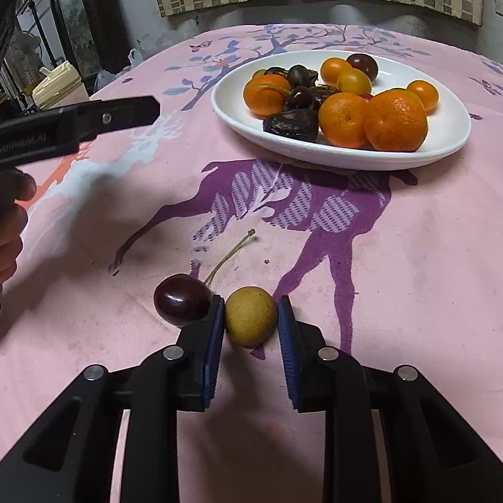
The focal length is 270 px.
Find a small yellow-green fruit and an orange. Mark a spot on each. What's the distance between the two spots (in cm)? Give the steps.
Small yellow-green fruit: at (250, 307), depth ≈ 11.2 cm
Orange: at (394, 115), depth ≈ 12.9 cm
Gap in the image plane ≈ 13.3 cm
Depth gap = 12.9 - 11.2 = 1.7 cm
Straight-line distance = sqrt(gap in the image plane^2 + depth gap^2) = sqrt(13.3^2 + 1.7^2) = 13.4 cm
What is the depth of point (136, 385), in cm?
6.2
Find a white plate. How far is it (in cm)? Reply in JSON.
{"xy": [449, 121], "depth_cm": 18.3}
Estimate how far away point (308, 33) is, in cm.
45.1
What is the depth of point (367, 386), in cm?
6.2
